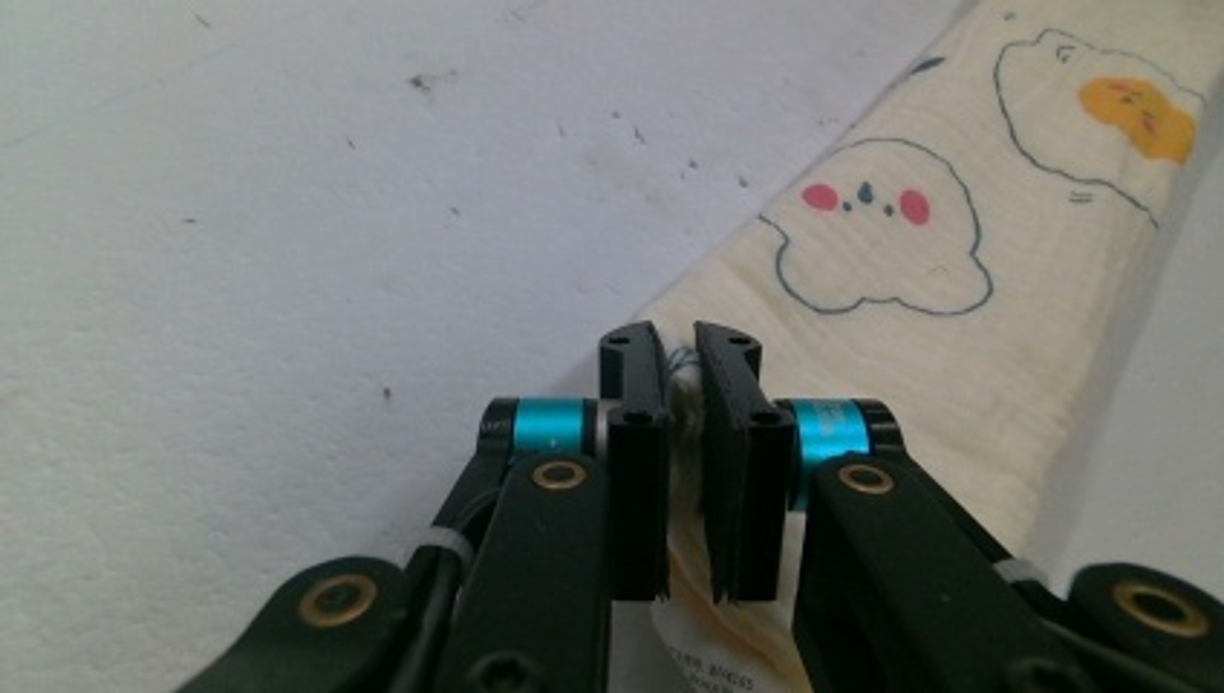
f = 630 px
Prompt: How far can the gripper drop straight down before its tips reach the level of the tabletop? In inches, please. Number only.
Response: 0.8

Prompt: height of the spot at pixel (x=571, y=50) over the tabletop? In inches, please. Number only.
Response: 0.0

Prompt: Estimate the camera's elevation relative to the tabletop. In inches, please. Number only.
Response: 4.7

